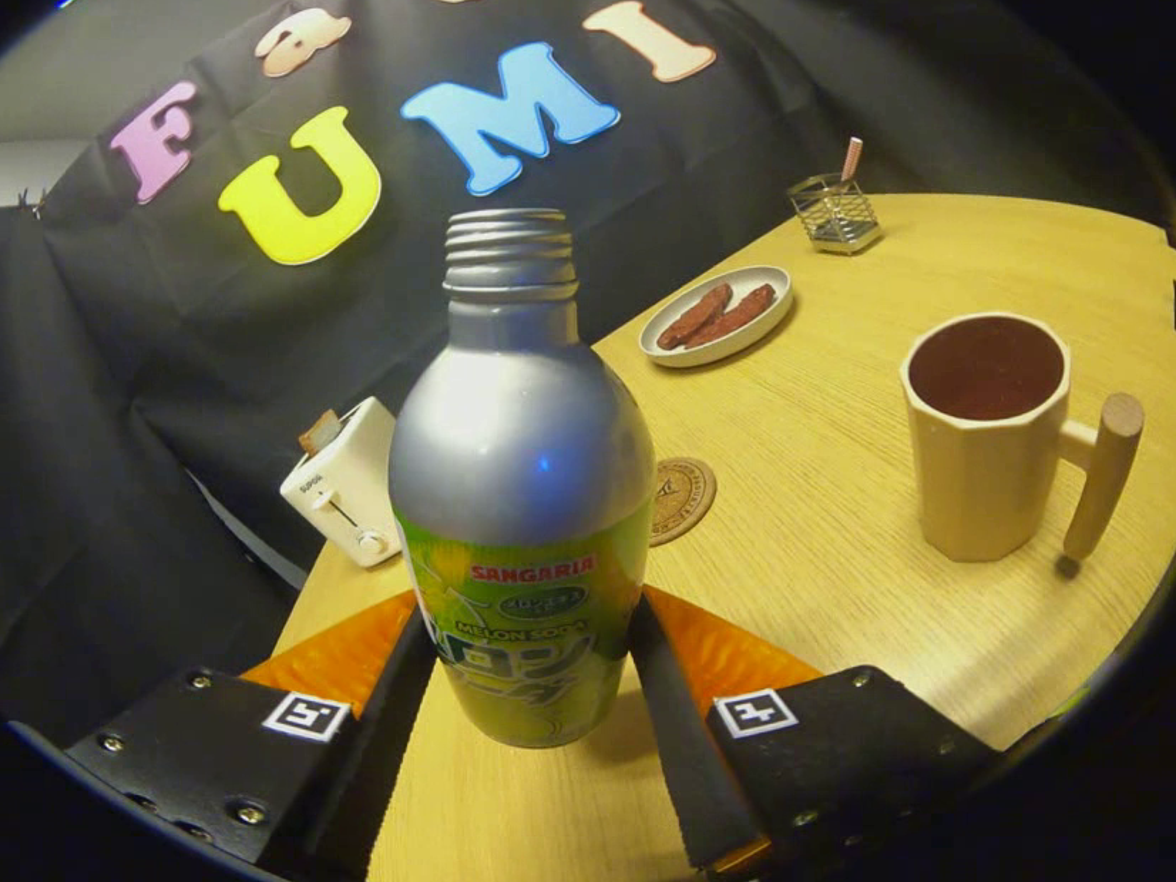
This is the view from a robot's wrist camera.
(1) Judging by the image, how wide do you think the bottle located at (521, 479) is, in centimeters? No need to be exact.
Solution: About 5 centimeters
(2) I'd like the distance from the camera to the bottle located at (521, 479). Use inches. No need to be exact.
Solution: About 3 inches
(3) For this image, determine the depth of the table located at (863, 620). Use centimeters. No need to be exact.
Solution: About 16 centimeters
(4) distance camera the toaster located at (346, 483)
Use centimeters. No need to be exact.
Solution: About 43 centimeters
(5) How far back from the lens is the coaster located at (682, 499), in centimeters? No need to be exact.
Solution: About 31 centimeters
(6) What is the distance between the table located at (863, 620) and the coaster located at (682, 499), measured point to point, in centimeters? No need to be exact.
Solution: About 17 centimeters
